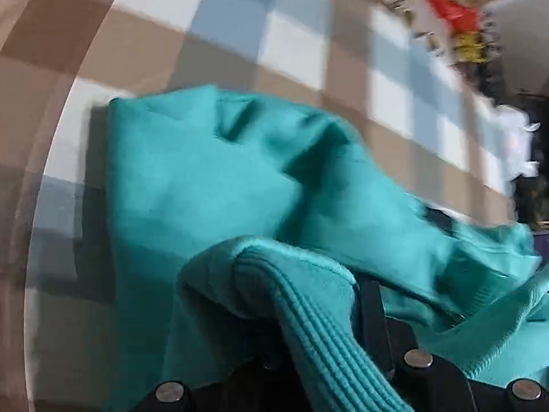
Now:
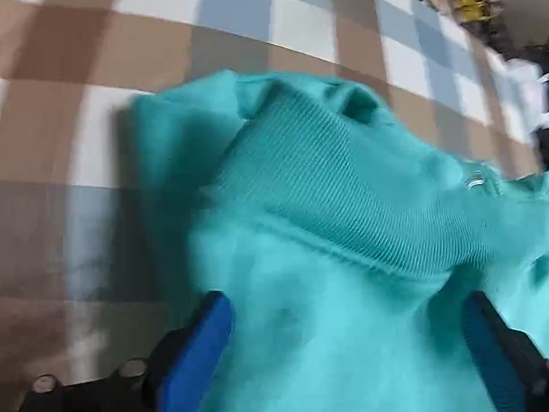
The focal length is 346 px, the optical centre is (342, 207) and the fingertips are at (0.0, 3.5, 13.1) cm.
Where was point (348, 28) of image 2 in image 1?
[338, 57]
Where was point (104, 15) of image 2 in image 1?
[101, 8]
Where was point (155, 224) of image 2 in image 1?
[117, 230]
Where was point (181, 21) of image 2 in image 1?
[175, 26]
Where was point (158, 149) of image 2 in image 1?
[129, 155]
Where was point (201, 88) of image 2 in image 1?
[181, 100]
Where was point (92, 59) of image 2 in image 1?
[82, 50]
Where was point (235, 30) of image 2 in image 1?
[226, 44]
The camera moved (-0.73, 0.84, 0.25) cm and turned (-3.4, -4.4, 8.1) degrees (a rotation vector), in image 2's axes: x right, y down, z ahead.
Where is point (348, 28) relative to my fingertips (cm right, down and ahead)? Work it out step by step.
Same point in image 1: (338, 57)
Lens distortion: too large to triangulate
Estimated depth ~ 29.2 cm
Right of the camera ~ 0.6 cm
Down from the camera ~ -16.6 cm
From the fingertips = (right, down, depth) - fingertips = (0.6, -16.6, 29.2) - (0.0, 3.5, 13.1) = (0.6, -20.1, 16.1) cm
If I closed now, would that point be between the fingertips? no
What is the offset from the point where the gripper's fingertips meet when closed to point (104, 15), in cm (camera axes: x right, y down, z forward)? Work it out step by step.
Same point in image 1: (101, 8)
Lens distortion: too large to triangulate
Estimated depth ~ 16.2 cm
Right of the camera ~ -15.8 cm
Down from the camera ~ -12.7 cm
From the fingertips = (right, down, depth) - fingertips = (-15.8, -12.7, 16.2) - (0.0, 3.5, 13.1) = (-15.8, -16.2, 3.1) cm
If I closed now, would that point be between the fingertips? no
